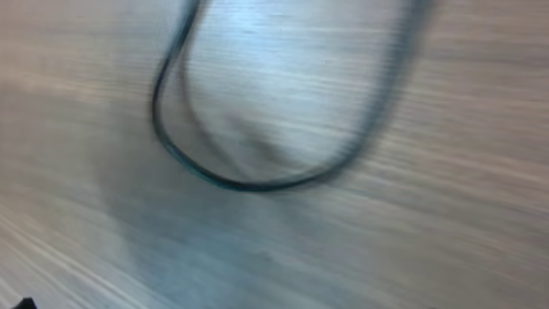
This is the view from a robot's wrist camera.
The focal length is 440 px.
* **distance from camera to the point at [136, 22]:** 0.29 m
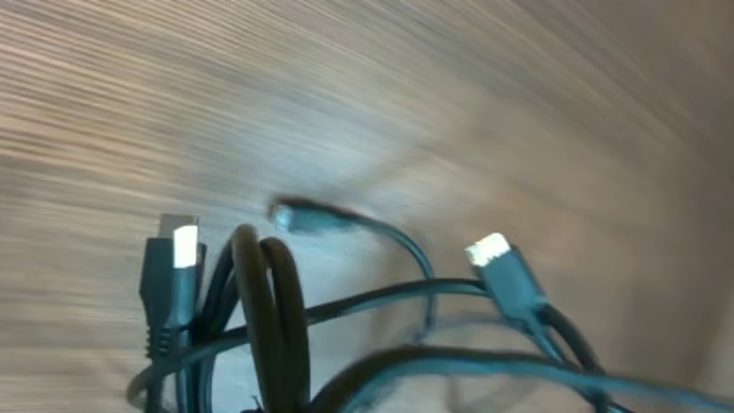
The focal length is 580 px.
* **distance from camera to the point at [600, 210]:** 0.51 m
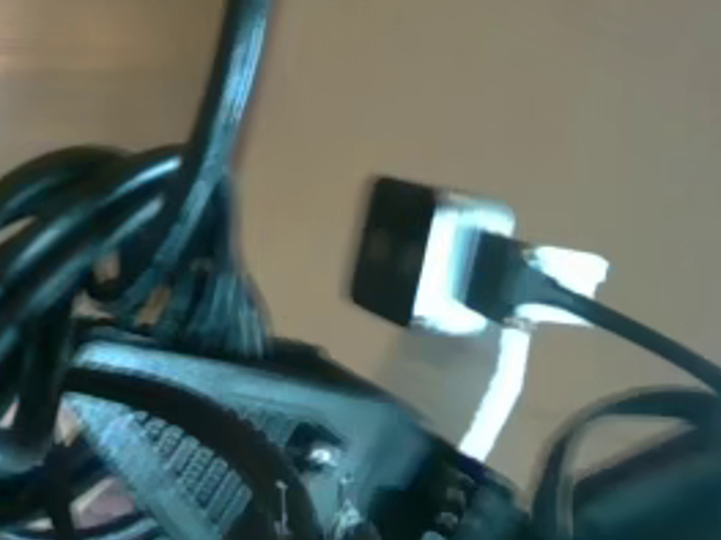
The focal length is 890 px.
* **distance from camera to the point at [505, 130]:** 0.84 m
